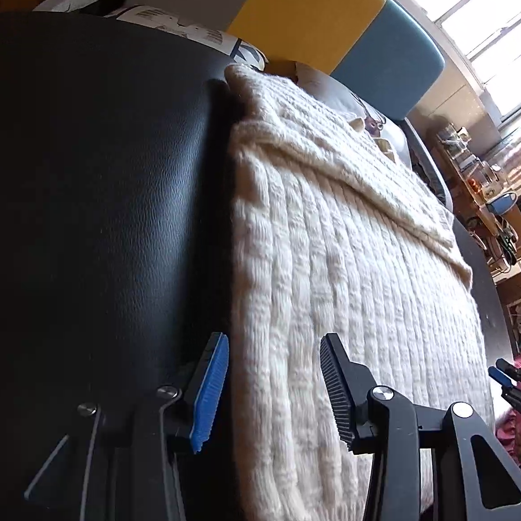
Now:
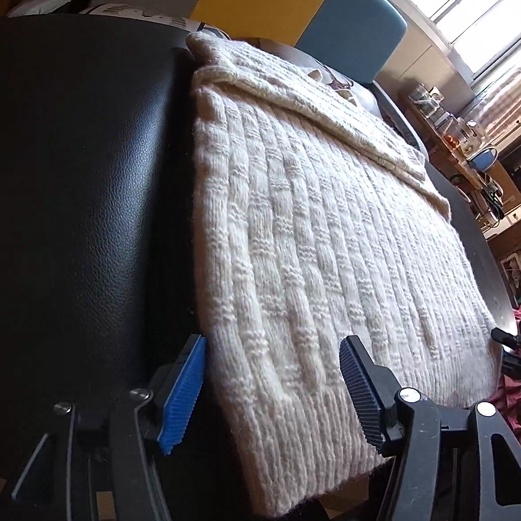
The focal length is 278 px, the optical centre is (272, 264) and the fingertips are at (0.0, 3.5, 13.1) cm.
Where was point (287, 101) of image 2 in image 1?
[333, 169]
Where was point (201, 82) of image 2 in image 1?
[242, 139]
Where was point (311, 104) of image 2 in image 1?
[357, 173]
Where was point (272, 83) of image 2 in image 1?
[319, 145]
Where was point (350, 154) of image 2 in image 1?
[388, 229]
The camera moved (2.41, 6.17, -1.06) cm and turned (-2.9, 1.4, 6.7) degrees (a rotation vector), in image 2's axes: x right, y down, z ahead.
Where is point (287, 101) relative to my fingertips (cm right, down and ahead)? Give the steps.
In image 1: (333, 169)
Lens distortion: too large to triangulate
Depth ~ 24.8 cm
Right of the camera ~ 1.5 cm
Down from the camera ~ -16.7 cm
From the fingertips = (right, down, depth) - fingertips = (1.5, -16.7, 24.8) - (0.0, 3.5, 13.1) = (1.5, -20.2, 11.7) cm
Between the fingers? no
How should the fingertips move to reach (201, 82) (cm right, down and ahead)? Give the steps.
In image 1: (242, 139)
Lens distortion: too large to triangulate
Depth ~ 20.3 cm
Right of the camera ~ -6.3 cm
Down from the camera ~ -16.3 cm
From the fingertips = (right, down, depth) - fingertips = (-6.3, -16.3, 20.3) - (0.0, 3.5, 13.1) = (-6.3, -19.8, 7.2) cm
Between the fingers? no
